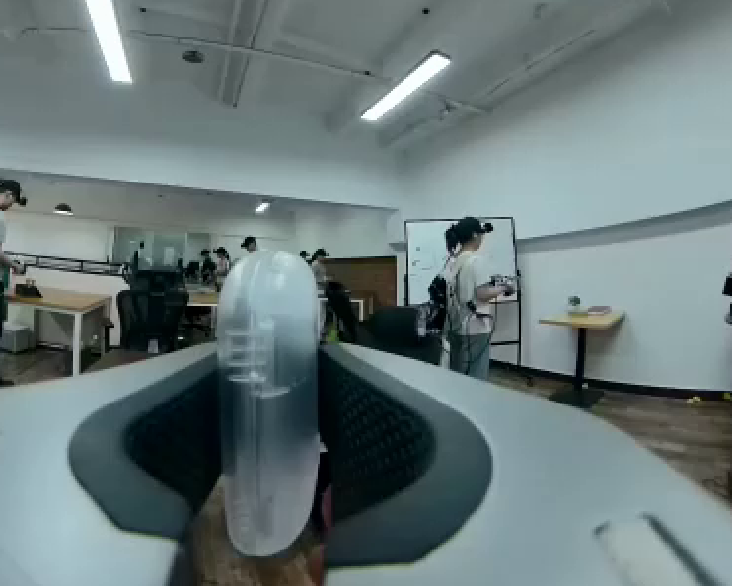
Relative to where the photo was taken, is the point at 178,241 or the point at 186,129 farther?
the point at 178,241

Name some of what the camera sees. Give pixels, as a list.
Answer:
- calculator [263, 395]

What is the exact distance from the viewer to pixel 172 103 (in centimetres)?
262.4

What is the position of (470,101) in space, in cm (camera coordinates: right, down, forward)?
(130.3, -205.6, 294.6)

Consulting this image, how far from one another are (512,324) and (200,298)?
12.113ft

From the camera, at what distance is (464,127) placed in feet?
11.28

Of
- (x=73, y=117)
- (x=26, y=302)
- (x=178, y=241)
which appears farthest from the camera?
(x=178, y=241)

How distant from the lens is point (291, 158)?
3.56 meters

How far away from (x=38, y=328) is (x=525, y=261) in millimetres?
5387

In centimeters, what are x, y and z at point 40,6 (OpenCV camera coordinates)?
(-297.3, -250.3, 81.5)

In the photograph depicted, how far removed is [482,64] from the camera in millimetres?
2539

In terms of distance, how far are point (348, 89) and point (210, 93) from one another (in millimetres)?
1839

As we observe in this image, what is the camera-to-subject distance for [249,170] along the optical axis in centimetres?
329.9

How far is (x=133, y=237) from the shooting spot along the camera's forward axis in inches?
189.67

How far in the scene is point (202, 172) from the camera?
2990 mm

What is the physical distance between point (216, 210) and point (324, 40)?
451.1 centimetres

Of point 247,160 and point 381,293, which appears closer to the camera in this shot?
point 247,160

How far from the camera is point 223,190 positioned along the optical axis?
3165 mm
